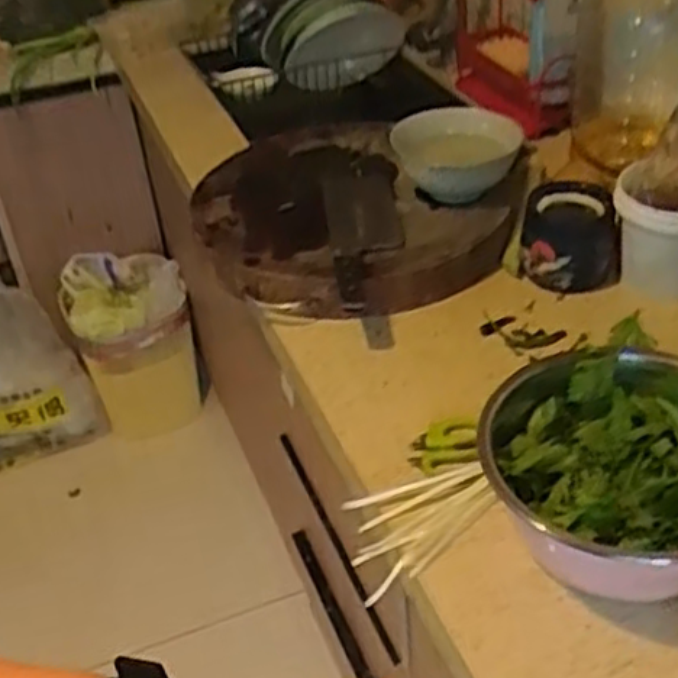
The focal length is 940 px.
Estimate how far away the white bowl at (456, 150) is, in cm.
113.2
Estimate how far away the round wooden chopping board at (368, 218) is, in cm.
114.1
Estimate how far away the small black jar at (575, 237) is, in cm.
104.3
